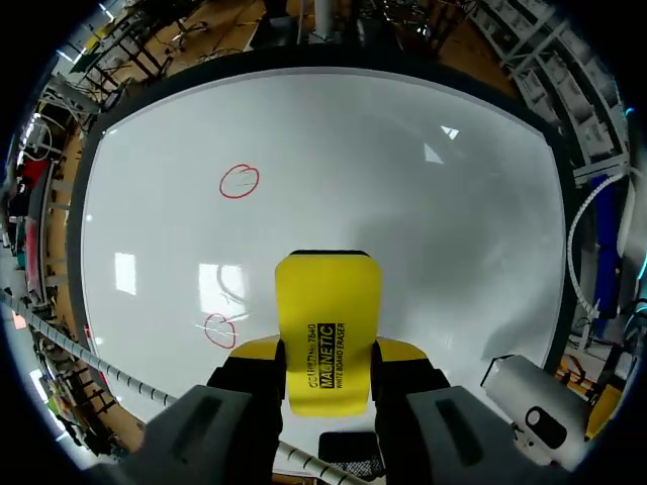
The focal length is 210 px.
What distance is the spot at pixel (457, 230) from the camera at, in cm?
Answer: 19.2 cm
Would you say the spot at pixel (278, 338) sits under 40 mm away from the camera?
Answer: No
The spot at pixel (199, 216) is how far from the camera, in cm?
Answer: 19.1 cm
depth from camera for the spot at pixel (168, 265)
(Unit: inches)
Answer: 7.5 in
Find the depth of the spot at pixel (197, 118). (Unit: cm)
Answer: 19.2 cm
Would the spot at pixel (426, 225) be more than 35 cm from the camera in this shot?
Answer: No
